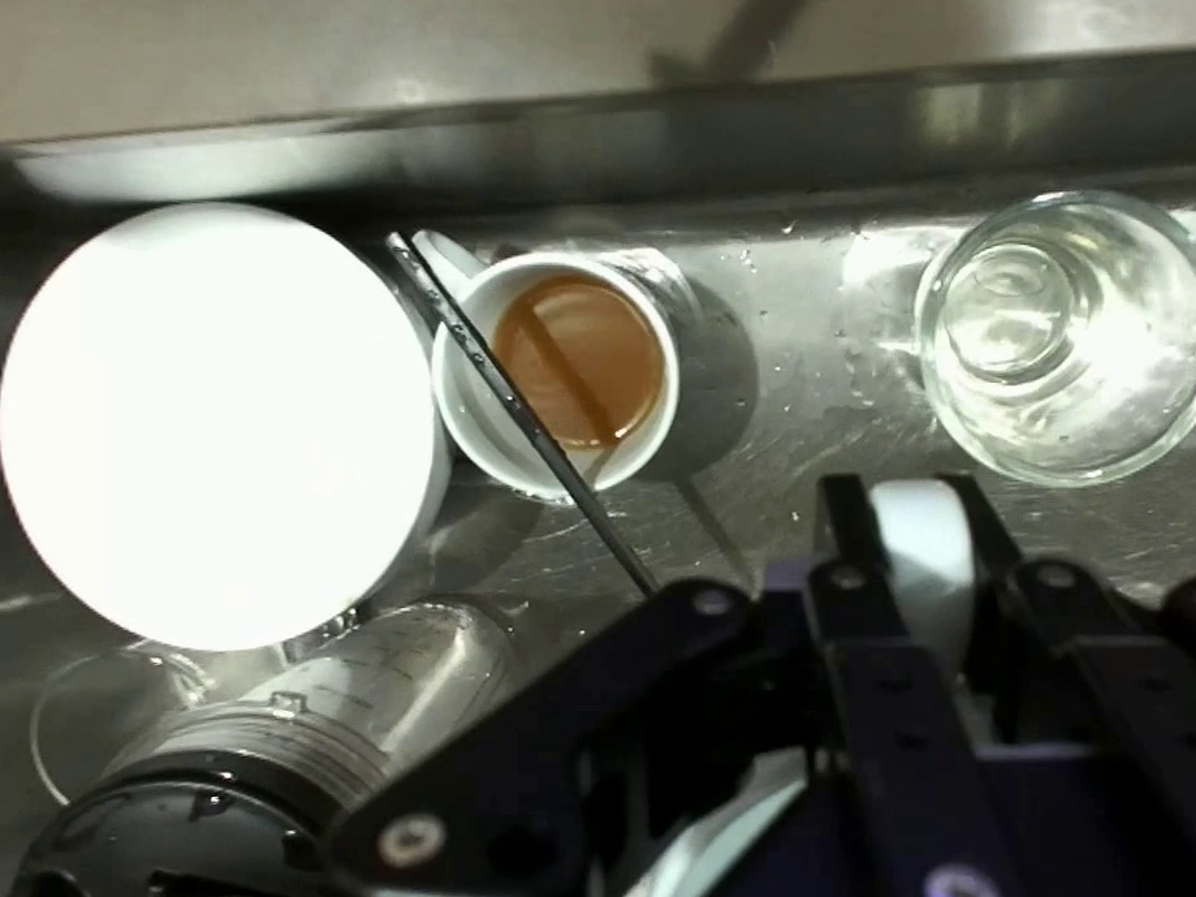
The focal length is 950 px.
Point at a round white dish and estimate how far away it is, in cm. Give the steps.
Location: (217, 425)
Edges: (0, 467), (433, 390)
Span in pixels = sqrt((433 - 0)**2 + (467 - 390)**2) = 440 px
Real span ~ 16.3 cm
Distance = focal length * real span / span in pixels = 950 * 16.3 / 440 = 35.2 cm
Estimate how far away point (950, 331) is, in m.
0.379
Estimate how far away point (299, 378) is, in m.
0.343
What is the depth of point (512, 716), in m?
0.099
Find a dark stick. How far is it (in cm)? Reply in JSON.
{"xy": [505, 388], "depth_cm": 33.5}
